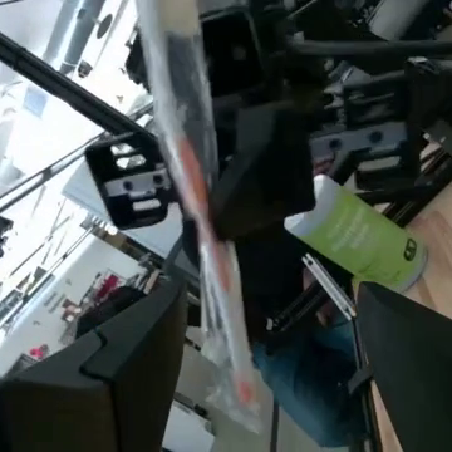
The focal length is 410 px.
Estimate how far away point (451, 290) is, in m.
0.563
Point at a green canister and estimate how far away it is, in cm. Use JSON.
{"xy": [352, 234], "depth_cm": 62.1}
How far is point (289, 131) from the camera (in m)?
0.193
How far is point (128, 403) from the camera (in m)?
0.064
